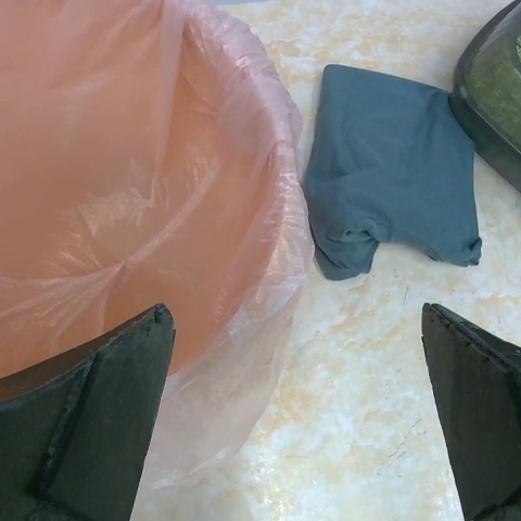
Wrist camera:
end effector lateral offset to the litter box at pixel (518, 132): Right: 23 cm.
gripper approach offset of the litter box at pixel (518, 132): 31 cm.
